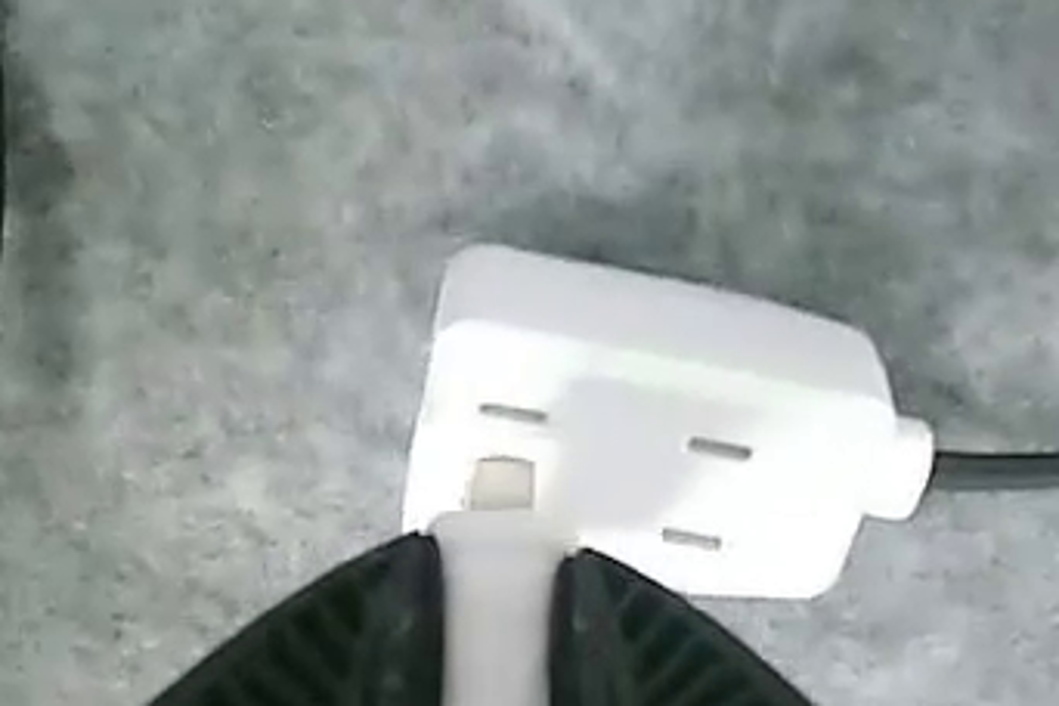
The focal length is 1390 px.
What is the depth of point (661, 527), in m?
0.148
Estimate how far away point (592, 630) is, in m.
0.117
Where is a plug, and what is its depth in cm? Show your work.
Pixel: (710, 438)
Edge pixels: (427, 380), (923, 490)
Apparent span = √((923 - 427)² + (490 - 380)²) = 508 px
True span ≈ 5.5 cm
Distance from the camera = focal length · true span / apparent span = 1390 · 5.5 / 508 = 15.0 cm
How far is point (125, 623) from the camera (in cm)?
18.0
